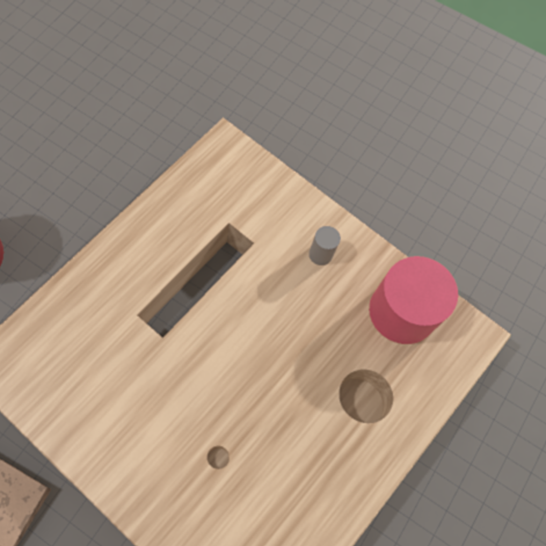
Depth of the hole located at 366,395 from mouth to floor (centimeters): 1.6
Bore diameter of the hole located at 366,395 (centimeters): 2.1
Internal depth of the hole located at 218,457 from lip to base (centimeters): 0.6
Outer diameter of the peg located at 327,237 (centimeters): 1.0
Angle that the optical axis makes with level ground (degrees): 67
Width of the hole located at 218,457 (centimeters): 0.9
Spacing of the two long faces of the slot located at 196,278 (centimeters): 1.5
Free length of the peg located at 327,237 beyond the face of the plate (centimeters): 1.7
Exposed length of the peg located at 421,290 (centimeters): 2.5
